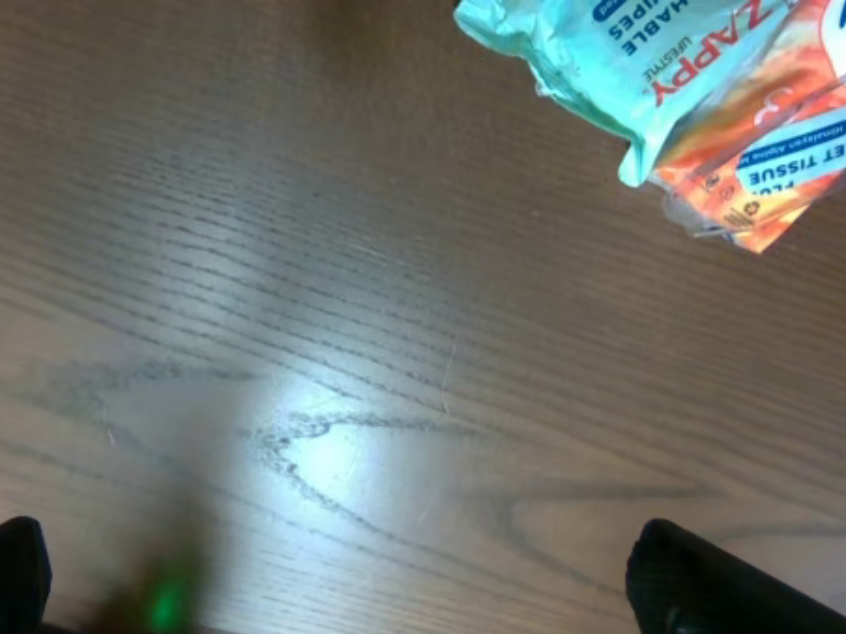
From the camera's perspective, is 'to the left of the orange packet at (772, 139)' a wrong description of where the teal packet at (584, 55) is? no
If arms enter from the left and right edges of the photo and the nearer arm always does the grasp, should the right arm take the teal packet at (584, 55)? yes
Moving the orange packet at (772, 139) away from the photo's centre by pushing: which side is the pusher on, left or right? left
